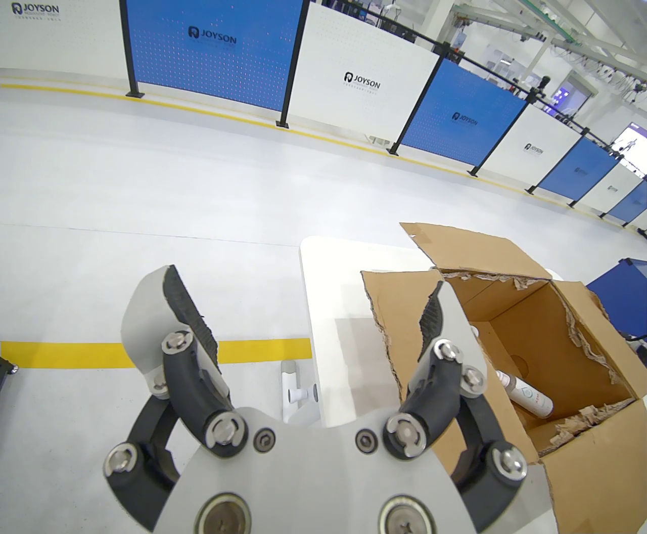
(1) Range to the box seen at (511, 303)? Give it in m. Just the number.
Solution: 0.48
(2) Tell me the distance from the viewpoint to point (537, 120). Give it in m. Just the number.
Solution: 2.70
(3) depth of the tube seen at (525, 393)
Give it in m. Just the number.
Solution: 0.40
